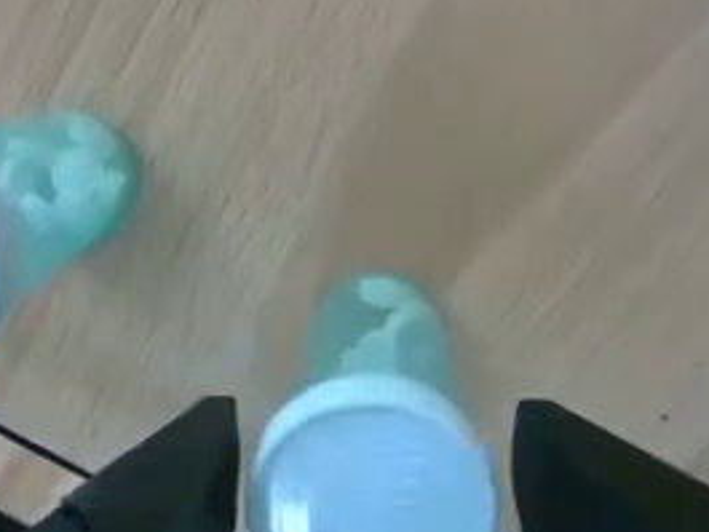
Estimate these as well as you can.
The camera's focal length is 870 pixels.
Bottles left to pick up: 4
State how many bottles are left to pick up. 4 bottles
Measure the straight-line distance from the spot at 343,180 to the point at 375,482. About 62 mm, straight-line.
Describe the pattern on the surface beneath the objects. It has a light brown wood grain with faint diagonal streaks.
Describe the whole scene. The camera looks down on a pale wooden surface with two translucent green containers on it. One is between two dark gripper fingers at the bottom, and the other is partly cut off at the left edge. The picture is somewhat blurry.
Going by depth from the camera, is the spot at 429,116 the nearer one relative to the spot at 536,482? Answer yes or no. no
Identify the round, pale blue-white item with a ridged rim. It looks like the cap of a small green bottle.
